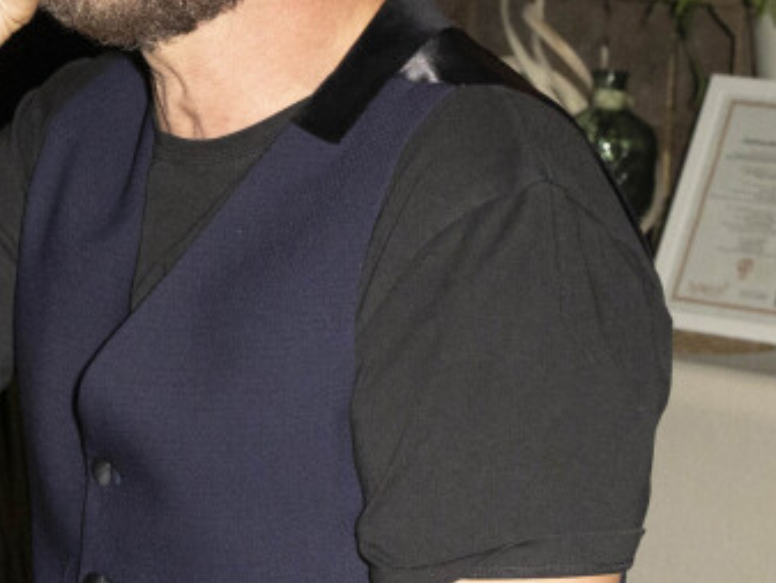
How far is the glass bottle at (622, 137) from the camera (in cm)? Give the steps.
Opposite edges: (593, 75), (653, 203)
Physical span ≈ 19.0 cm
Span in the image = √((653 - 593)² + (203 - 75)²) = 141 px
Focal length ≈ 1850 px
Depth = focal length · physical span / span in the image = 1850 · 19.0 / 141 = 249.3 cm
